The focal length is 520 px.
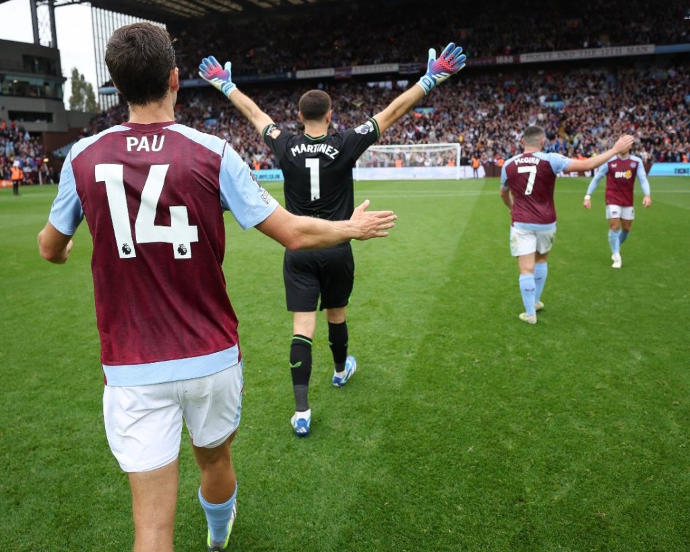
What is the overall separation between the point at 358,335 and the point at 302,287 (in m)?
2.25

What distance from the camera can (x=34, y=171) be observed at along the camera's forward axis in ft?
127

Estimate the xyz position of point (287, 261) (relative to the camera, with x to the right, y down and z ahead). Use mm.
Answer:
(-450, -113, 4062)

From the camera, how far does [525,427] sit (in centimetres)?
399

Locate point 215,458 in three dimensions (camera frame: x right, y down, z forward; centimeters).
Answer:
(-58, 81, 231)

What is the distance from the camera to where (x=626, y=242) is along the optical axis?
37.2 ft

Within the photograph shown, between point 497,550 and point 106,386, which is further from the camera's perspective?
point 497,550

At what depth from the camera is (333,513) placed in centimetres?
311

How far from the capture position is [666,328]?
613 centimetres

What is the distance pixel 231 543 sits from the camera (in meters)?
2.92

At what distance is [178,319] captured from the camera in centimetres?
199

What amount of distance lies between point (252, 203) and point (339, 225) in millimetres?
375

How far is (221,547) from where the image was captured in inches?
111

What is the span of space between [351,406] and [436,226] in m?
9.81

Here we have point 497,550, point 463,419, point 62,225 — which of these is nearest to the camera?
point 62,225

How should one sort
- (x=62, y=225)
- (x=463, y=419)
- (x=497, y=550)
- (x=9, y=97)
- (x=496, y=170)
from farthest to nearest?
(x=9, y=97) > (x=496, y=170) > (x=463, y=419) > (x=497, y=550) > (x=62, y=225)

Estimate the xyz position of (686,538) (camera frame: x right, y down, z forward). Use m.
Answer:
(1.87, 1.43, 2.84)

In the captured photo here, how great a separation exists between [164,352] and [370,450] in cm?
221

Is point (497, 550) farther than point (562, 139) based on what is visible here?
No

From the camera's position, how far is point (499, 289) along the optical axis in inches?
312

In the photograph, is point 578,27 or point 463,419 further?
point 578,27

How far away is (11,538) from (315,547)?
1733mm

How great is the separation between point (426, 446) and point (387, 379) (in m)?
1.20
